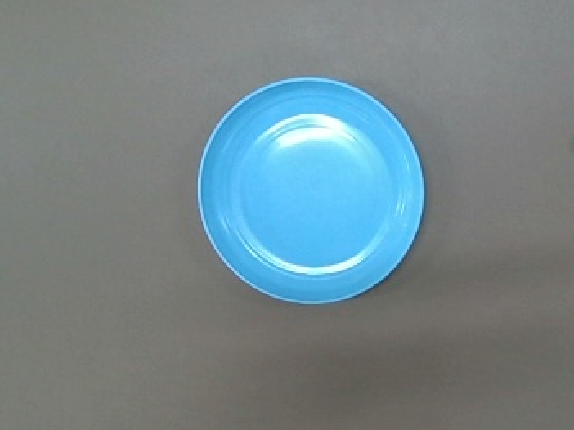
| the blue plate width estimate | 7.8 inches |
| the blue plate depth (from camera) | 22.4 inches |
